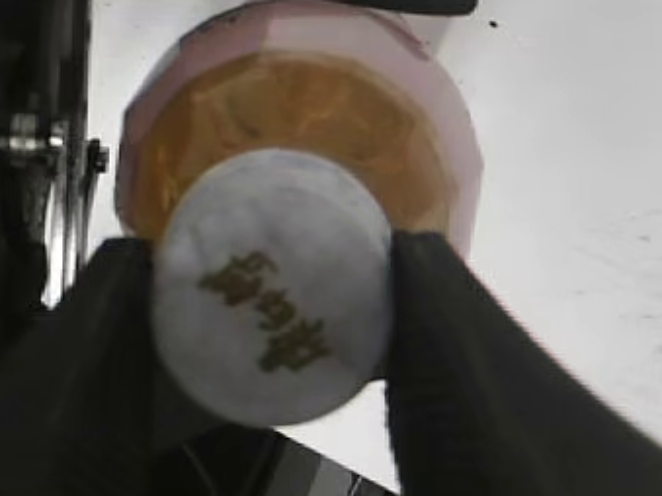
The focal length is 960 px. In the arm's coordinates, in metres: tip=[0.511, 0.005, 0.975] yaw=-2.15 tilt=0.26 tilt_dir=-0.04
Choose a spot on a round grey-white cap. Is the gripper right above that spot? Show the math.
Round grey-white cap: at (274, 288)
Where the gripper would land: (274, 309)
Error right in the image ~ 0.001 m
Error up in the image ~ 0.009 m
Image right, in the arm's axes = (cos(yaw), sin(yaw)) = (cos(-2.15), sin(-2.15)) = (-0.547, -0.837)
Image up, in the arm's axes = (-sin(yaw), cos(yaw)) = (0.837, -0.547)
Move = error right * image right + error up * image up = 0.001 * (-0.547, -0.837) + 0.009 * (0.837, -0.547) = (0.007, -0.006) m
Target = tip + move = (0.511, 0.005) + (0.007, -0.006) = (0.518, -0.001) m
Length of the move = sqrt(0.007**2 + (-0.006)**2) = 0.009 m
Lined up (within 0.02 m)? 0.009 < 0.02, so yes
